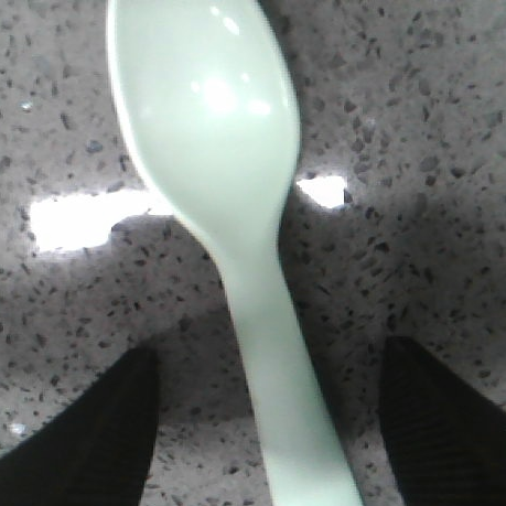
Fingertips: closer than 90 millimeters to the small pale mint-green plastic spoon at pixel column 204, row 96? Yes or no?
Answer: Yes
